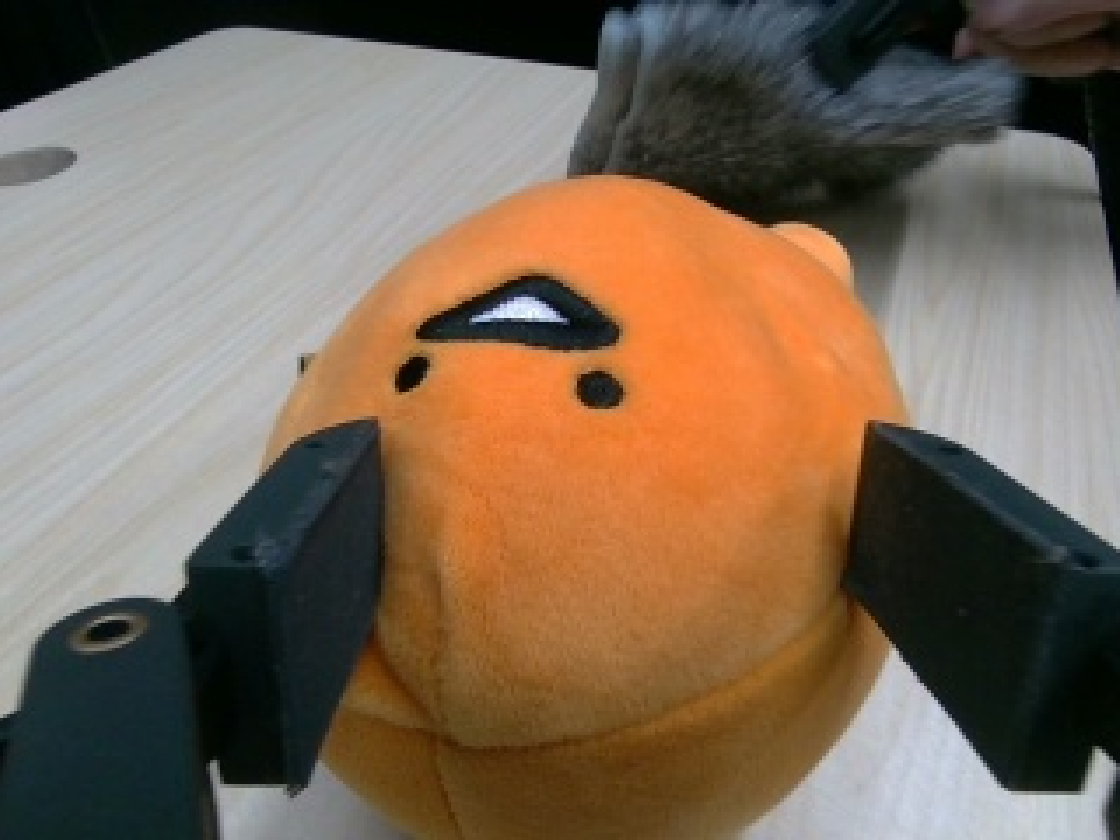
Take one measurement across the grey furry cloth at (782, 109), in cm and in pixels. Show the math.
Real span ≈ 12.1 cm
Edges: (600, 65), (944, 148)
Apparent span = √((944 - 600)² + (148 - 65)²) = 354 px
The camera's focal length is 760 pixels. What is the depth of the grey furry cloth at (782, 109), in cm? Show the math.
Depth = focal length · real span / apparent span = 760 · 12.1 / 354 = 26.0 cm
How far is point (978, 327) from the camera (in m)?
0.283
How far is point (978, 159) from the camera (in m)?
0.388
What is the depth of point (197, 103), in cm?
46.6
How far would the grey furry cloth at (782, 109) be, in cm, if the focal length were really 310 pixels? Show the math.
Depth = focal length · real span / apparent span = 310 · 12.1 / 354 = 10.6 cm
